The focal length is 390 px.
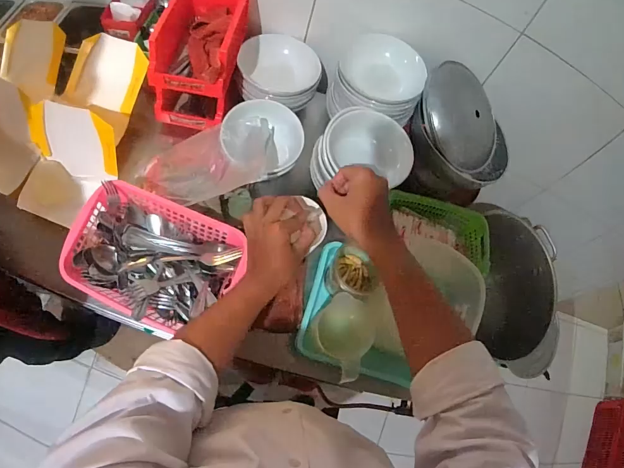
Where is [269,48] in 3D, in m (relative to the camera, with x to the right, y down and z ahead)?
(-0.074, -0.390, 0.756)

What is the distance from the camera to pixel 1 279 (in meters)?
0.654

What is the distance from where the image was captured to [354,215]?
47.5cm

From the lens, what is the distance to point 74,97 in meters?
0.668

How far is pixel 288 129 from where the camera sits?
730 millimetres

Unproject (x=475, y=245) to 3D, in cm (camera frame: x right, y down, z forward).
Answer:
(35.4, 2.6, 78.8)

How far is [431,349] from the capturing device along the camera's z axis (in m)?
0.408

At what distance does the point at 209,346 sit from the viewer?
0.439 meters

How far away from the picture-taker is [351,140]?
0.699 metres

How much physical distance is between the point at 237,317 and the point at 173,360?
0.116m

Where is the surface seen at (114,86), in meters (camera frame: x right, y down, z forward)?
(-0.380, -0.297, 0.662)

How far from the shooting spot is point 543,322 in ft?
2.989

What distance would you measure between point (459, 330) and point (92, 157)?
626 mm

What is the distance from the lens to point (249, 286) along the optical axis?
51.5 centimetres

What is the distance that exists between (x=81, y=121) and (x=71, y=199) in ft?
0.677
